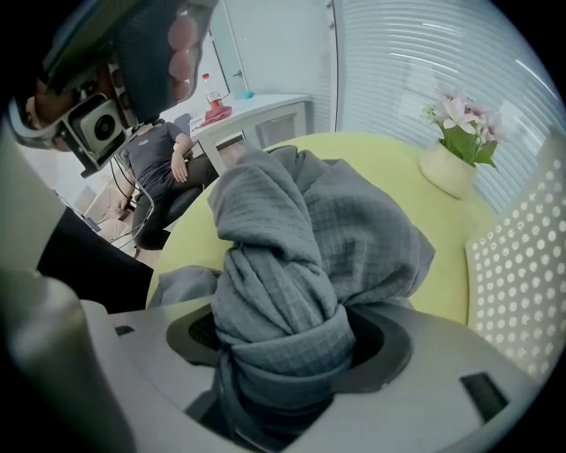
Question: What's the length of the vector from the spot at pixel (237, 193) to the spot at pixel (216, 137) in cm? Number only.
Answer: 58.5

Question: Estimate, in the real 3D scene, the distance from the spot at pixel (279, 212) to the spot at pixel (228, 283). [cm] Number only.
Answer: 5.4

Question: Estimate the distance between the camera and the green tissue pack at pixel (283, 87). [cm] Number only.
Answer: can't see any green tissue pack

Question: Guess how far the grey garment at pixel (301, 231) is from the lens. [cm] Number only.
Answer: 8.0

